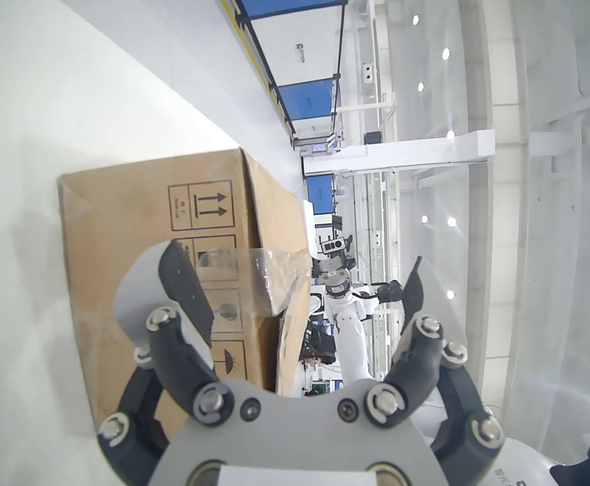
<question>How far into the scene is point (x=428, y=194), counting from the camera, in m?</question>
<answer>Maybe 7.146 metres.</answer>
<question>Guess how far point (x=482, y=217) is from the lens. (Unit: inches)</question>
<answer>It's about 250.2 inches away.</answer>
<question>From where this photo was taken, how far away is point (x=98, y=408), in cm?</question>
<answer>It's 18.0 centimetres away.</answer>
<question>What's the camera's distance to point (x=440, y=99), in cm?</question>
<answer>The camera is 641.1 centimetres from point (x=440, y=99).</answer>
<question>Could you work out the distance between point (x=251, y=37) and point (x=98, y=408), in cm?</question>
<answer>Best guess: 343.0 centimetres.</answer>
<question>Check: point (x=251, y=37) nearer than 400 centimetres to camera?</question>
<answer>yes</answer>
